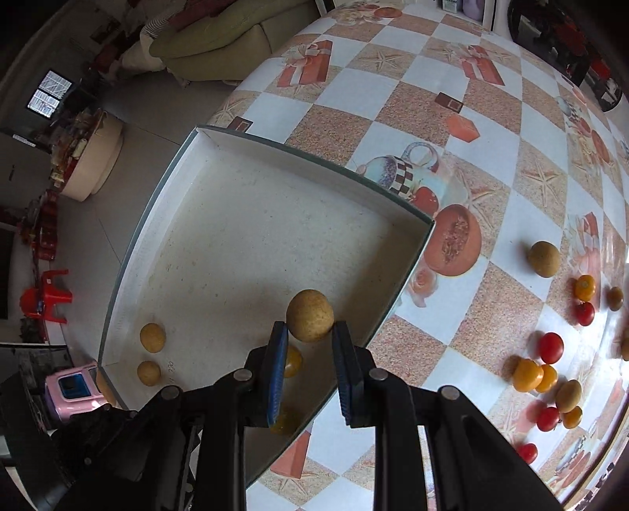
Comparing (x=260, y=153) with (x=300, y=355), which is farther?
(x=260, y=153)

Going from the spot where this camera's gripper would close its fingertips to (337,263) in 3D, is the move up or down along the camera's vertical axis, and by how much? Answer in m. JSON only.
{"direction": "up", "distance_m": 0.040}

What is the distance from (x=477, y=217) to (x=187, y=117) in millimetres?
1545

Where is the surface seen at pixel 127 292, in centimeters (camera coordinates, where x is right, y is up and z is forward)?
(-18.8, -2.5, 20.0)

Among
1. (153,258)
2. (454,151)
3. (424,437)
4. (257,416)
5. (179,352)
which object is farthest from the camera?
(153,258)

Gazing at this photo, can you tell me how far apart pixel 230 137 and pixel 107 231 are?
1.663 m

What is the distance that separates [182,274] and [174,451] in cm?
17.7

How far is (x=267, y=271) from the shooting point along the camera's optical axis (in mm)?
175

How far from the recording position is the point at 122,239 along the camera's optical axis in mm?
1120

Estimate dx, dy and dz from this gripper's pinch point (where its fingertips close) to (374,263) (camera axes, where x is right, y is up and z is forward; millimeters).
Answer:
(42, 40, 26)

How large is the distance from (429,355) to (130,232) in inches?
58.43

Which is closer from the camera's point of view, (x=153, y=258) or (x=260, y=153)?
(x=260, y=153)

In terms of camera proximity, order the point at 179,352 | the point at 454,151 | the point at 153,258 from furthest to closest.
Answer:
1. the point at 153,258
2. the point at 179,352
3. the point at 454,151

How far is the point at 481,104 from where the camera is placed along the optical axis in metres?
0.145

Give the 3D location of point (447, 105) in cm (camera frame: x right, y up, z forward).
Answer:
(12.7, 14.9, 15.5)

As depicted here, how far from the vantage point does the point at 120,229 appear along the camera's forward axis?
1141 millimetres

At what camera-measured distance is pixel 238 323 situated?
17.6 cm

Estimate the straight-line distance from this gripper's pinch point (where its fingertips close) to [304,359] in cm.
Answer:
4.0

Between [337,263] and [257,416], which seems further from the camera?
[337,263]

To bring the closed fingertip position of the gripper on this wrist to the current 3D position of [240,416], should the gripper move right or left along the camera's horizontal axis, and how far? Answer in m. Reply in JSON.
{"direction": "left", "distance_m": 0.022}

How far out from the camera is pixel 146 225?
18.9 centimetres

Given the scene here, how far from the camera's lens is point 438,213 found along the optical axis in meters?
0.150

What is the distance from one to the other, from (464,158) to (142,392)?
39.3cm

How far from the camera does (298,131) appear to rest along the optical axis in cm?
19.2

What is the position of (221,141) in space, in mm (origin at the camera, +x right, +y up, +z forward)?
(-80, 116, 190)

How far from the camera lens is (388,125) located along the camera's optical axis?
17.0 cm

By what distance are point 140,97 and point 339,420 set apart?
8.915ft
